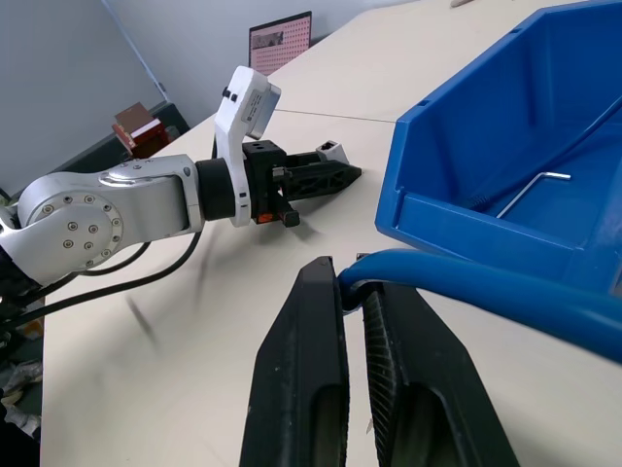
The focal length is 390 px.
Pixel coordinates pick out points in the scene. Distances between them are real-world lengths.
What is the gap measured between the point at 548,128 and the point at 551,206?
0.065m

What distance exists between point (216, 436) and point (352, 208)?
178mm

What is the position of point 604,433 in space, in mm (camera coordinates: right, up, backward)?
(105, -69, -135)

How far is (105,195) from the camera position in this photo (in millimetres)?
247

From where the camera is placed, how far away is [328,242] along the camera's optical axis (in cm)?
27.9

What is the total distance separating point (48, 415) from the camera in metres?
0.271

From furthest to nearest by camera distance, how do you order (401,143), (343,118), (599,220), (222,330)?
1. (343,118)
2. (222,330)
3. (401,143)
4. (599,220)

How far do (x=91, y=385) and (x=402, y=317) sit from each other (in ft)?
0.930

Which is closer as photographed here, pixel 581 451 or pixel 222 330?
pixel 581 451

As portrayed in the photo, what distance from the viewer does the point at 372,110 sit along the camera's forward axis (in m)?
0.418

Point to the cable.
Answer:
(466,281)

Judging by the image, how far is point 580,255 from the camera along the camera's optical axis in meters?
0.130

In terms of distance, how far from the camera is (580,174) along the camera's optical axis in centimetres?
21.1

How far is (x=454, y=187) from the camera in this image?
0.712 feet

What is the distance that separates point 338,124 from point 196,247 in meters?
0.207

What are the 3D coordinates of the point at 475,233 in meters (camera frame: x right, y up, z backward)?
(0.072, 0.001, -0.162)

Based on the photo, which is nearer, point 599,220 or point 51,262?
point 599,220

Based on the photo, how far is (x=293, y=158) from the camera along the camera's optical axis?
0.300 meters
